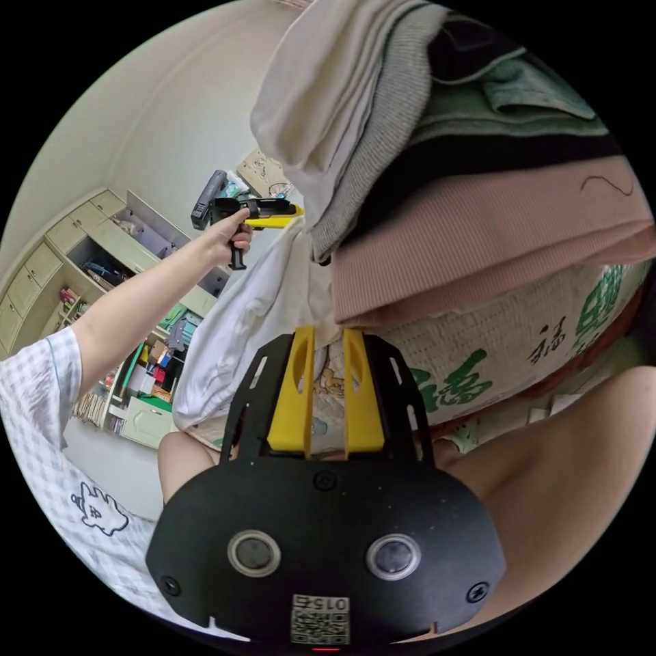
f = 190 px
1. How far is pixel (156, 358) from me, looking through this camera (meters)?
~1.78 metres
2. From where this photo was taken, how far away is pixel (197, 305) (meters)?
~2.41 metres
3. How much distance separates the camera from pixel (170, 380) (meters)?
~2.08 metres
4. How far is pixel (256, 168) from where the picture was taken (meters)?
~1.66 metres
